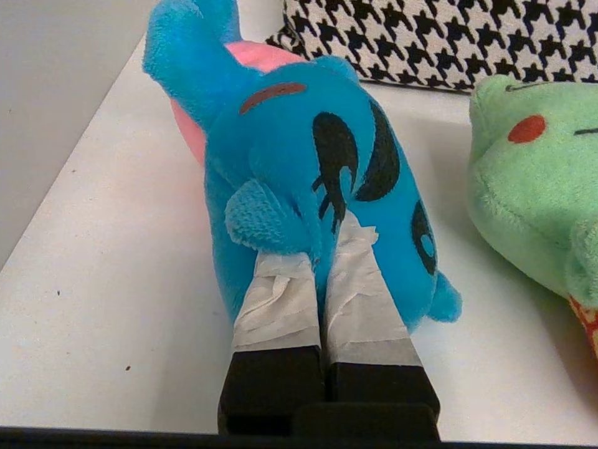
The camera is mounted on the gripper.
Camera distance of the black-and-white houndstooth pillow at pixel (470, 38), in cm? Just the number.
31.8

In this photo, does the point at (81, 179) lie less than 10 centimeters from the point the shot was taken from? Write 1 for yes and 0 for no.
0

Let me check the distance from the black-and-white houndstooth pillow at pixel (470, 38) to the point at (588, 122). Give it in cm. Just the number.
16.5

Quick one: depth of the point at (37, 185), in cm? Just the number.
24.4

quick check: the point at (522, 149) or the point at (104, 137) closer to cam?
point at (522, 149)

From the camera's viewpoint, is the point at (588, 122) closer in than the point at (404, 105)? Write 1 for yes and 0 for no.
1

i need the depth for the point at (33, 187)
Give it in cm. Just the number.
23.9

